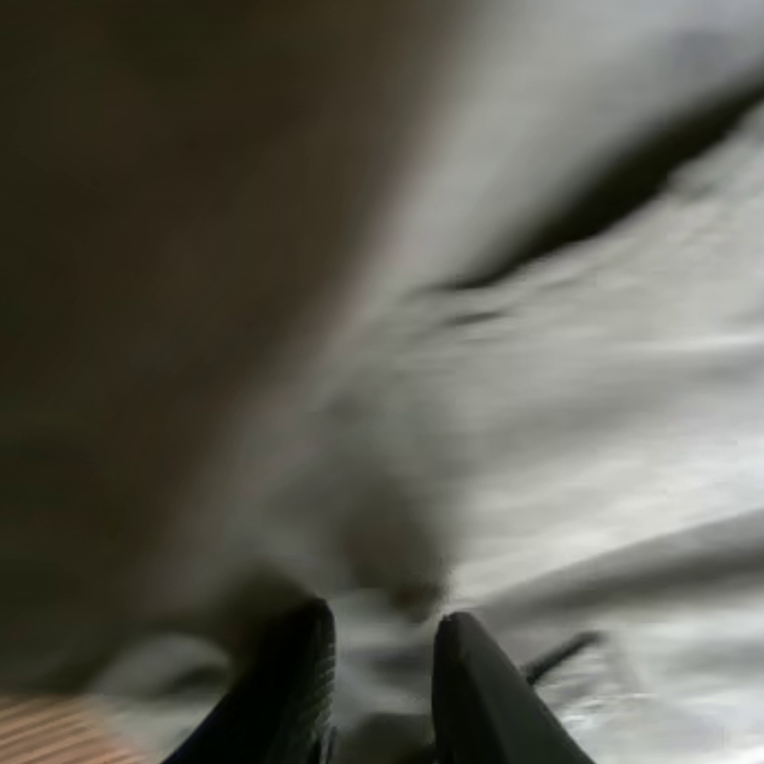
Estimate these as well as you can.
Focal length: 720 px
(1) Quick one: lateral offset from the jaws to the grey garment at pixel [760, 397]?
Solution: It's 5.6 cm to the right.
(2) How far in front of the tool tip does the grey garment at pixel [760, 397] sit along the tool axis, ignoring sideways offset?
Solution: Estimated 2.3 cm.
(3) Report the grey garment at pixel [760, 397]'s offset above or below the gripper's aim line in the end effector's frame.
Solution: Just 2.5 cm up.
